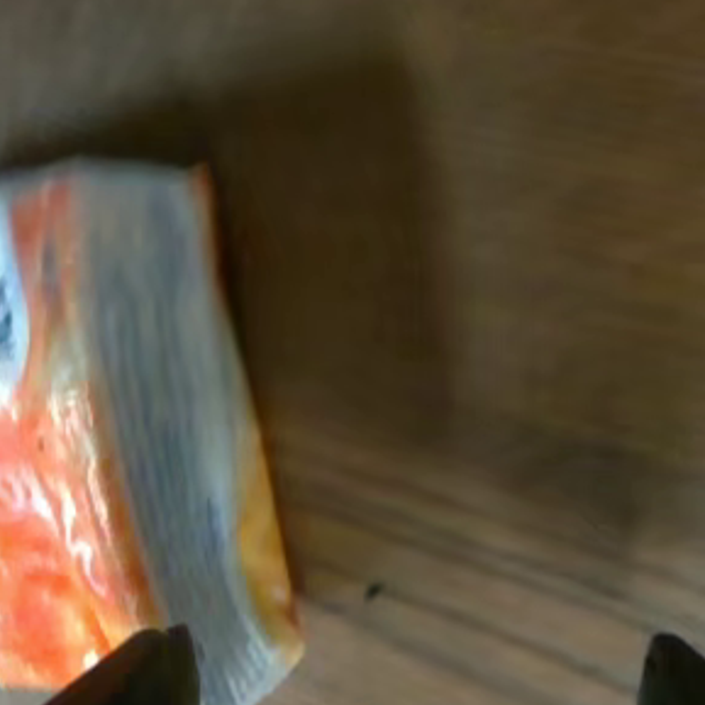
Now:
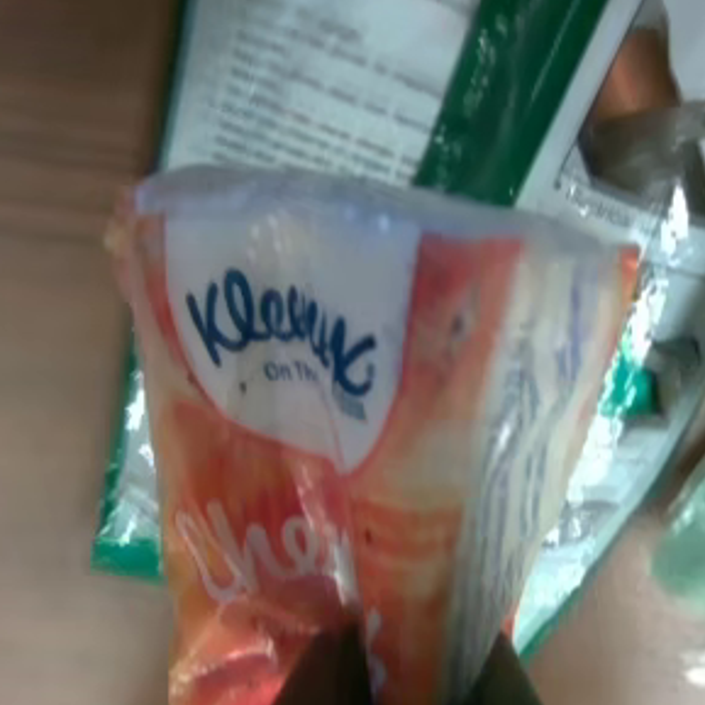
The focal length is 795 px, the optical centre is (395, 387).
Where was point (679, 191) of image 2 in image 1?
out of view
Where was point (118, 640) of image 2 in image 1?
out of view
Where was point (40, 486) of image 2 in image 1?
out of view
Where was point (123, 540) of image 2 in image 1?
out of view
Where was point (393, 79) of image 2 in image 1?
out of view
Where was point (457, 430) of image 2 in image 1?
moved
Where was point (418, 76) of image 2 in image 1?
out of view
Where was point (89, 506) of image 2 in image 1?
out of view
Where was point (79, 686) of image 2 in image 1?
out of view
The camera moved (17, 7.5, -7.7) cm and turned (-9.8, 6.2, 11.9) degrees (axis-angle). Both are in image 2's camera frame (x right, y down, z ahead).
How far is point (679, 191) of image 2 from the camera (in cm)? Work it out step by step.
In image 1: out of view, so can't triangulate
Depth by eye ≈ 14.9 cm
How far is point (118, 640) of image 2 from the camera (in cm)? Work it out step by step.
In image 1: out of view, so can't triangulate
Depth by eye ≈ 30.4 cm
